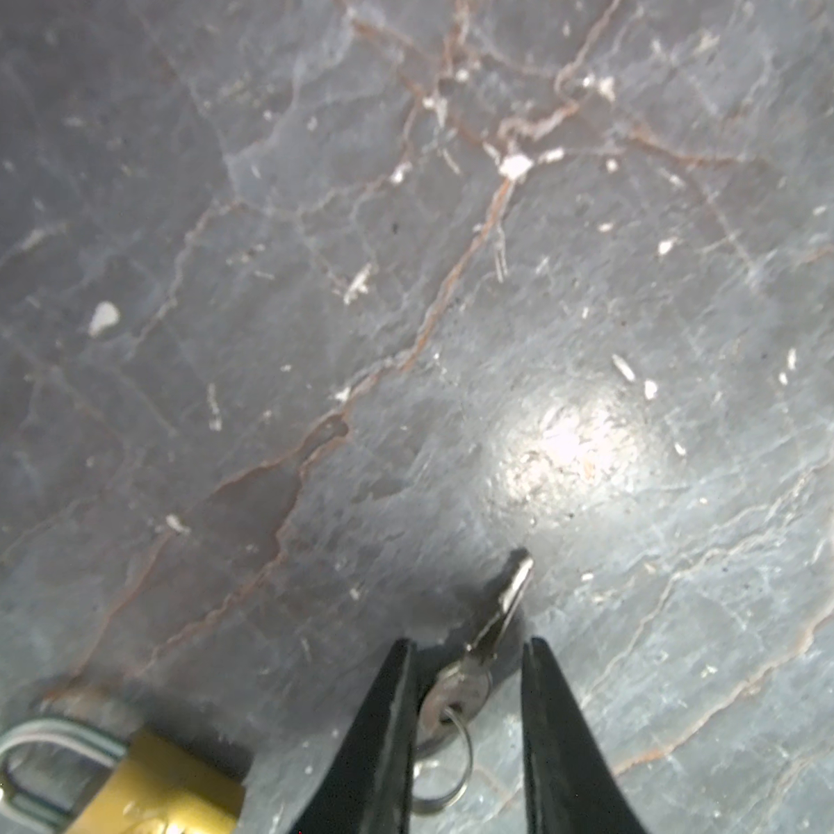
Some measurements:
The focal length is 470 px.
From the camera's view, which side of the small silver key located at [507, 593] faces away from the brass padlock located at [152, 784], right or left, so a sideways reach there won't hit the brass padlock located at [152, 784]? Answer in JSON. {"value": "right"}
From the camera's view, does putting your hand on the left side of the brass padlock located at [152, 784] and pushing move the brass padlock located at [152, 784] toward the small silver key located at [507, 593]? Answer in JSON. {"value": "yes"}
